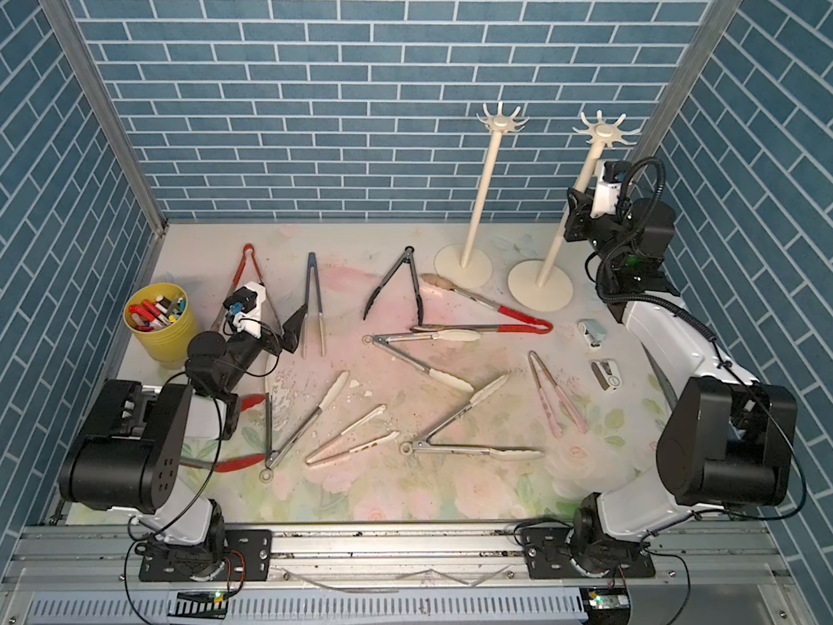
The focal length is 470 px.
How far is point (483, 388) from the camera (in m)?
0.880
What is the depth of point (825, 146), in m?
0.675
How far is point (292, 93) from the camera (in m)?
0.994
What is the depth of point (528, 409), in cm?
91.6
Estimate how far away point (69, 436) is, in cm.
90.6
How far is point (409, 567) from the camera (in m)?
0.744
